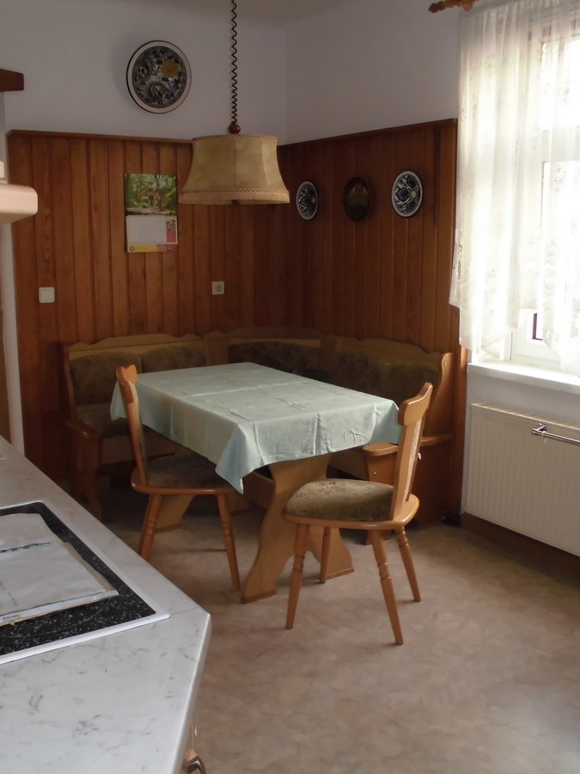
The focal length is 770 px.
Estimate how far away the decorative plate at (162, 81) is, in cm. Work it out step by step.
Endpoints: (158, 40), (158, 114)
Physical span ~ 41.0 cm
Span in the image = 114 - 40 = 74 px
Distance from the camera = focal length * physical span / span in the image = 770 * 41.0 / 74 = 426.6 cm
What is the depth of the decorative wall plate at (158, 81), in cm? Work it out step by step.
Endpoints: (158, 40), (158, 114)
Physical span ~ 41.3 cm
Span in the image = 114 - 40 = 74 px
Distance from the camera = focal length * physical span / span in the image = 770 * 41.3 / 74 = 429.7 cm
